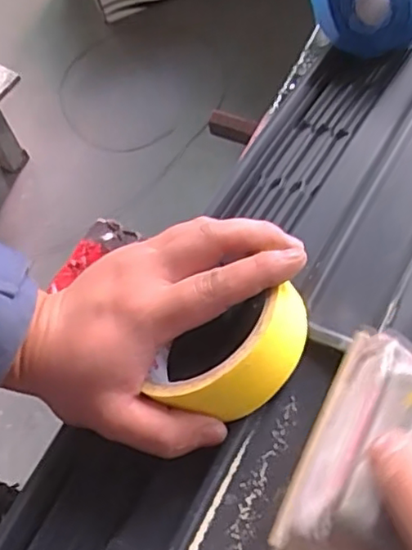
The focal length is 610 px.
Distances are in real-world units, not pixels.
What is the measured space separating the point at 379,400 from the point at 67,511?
0.551ft

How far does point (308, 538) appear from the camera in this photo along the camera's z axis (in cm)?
24.8

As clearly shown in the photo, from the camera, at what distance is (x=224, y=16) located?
1553mm

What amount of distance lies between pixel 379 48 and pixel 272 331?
0.246 m

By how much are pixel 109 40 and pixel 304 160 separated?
1.337m

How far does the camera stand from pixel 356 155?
37.3 cm

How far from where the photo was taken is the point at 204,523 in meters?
0.274

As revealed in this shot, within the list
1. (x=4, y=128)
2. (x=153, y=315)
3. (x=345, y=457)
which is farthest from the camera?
(x=4, y=128)

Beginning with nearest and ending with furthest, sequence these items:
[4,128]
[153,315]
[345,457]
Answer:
1. [345,457]
2. [153,315]
3. [4,128]

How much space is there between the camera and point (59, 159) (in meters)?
1.441

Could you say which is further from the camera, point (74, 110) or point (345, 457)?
point (74, 110)

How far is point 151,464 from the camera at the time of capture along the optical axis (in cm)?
31.5

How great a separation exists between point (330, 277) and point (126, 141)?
1.197 m

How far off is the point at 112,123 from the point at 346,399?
134.7cm

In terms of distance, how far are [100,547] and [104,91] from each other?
1401mm

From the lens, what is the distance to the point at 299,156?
0.391 meters

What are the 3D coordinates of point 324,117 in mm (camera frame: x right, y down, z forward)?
(78, -104, 403)

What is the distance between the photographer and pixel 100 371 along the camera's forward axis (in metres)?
0.286

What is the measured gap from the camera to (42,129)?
146.5 centimetres

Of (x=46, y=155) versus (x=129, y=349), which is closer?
(x=129, y=349)

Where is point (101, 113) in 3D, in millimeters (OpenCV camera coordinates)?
(-257, -399, 1520)

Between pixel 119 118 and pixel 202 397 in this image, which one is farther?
pixel 119 118

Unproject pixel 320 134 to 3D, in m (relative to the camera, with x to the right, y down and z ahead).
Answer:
(0.075, -0.091, 0.396)
